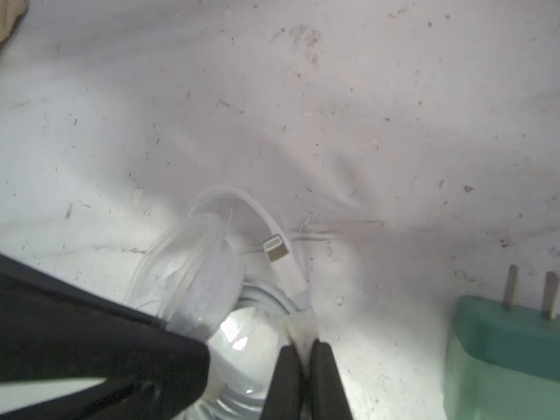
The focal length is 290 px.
* **farther one between the spot at pixel x=347, y=54 and the spot at pixel x=134, y=390:** the spot at pixel x=347, y=54
* **excess range of the spot at pixel x=407, y=390 relative to the spot at pixel x=315, y=348:** 3.5 cm
* **camera-to-spot at pixel x=542, y=404 distance:** 8.9 cm
* **camera range to the spot at pixel x=378, y=180:** 12.8 cm
* **the spot at pixel x=516, y=245 range from camera:** 11.1 cm
